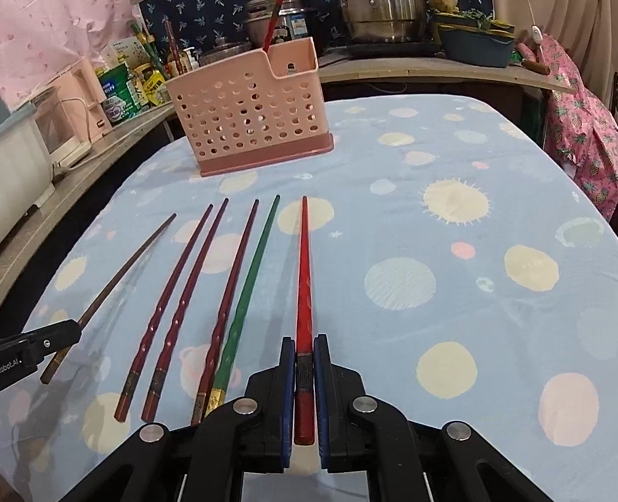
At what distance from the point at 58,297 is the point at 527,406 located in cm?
45.7

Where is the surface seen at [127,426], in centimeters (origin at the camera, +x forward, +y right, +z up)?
(15.2, -12.3, -11.7)

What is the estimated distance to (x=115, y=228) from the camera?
355mm

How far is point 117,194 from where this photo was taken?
17.49 inches

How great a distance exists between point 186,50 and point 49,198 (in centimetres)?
92.3

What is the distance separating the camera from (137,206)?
38.3cm

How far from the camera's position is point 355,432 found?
0.213 ft

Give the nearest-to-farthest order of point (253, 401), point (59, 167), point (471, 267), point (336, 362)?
point (253, 401) → point (336, 362) → point (471, 267) → point (59, 167)

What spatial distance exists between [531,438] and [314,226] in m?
0.224

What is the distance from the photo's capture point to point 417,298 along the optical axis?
185mm

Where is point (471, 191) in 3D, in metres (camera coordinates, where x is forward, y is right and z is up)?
(0.252, 0.151, 0.058)

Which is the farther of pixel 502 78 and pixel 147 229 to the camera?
pixel 502 78

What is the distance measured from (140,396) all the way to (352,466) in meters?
0.175

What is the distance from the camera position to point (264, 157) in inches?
14.50

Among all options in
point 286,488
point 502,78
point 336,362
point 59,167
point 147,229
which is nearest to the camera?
point 286,488

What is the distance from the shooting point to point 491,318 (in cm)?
16.0

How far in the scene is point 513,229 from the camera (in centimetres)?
20.8

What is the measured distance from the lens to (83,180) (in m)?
0.384

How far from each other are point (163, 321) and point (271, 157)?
24.1cm

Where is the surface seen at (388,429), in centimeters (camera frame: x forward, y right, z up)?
(6.1, 1.9, -4.2)

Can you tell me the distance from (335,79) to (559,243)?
58.3 cm

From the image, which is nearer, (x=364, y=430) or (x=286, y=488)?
(x=364, y=430)

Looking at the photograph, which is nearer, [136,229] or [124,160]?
[136,229]
